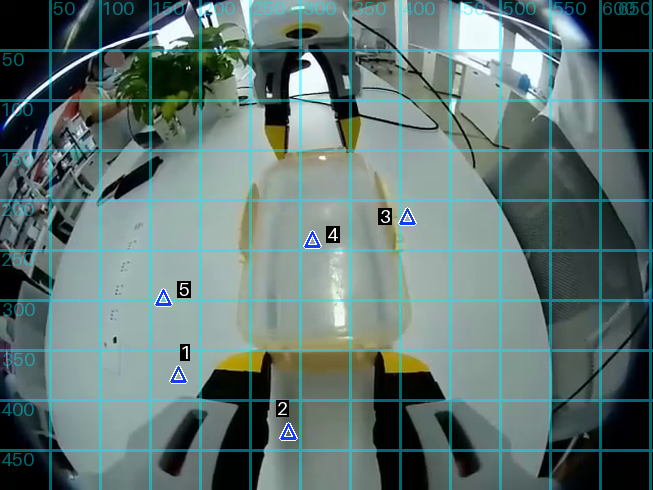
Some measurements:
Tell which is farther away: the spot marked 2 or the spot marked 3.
Between the spot marked 3 and the spot marked 2, the one that lies farther from the camera is the spot marked 3.
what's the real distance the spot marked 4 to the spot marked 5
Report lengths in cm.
The spot marked 5 lies at a distance from the spot marked 4 of about 20.1cm.
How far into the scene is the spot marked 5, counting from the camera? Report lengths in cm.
Relative to the camera, the spot marked 5 sits at a depth of 21.1cm.
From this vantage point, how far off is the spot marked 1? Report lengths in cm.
Looking through the camera, the spot marked 1 is about 16.5cm away.
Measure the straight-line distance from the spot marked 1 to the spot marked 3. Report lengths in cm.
distance from the spot marked 1 to the spot marked 3 is roughly 31.8cm
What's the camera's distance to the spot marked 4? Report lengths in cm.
The spot marked 4 appears at a camera distance of 22.7cm.
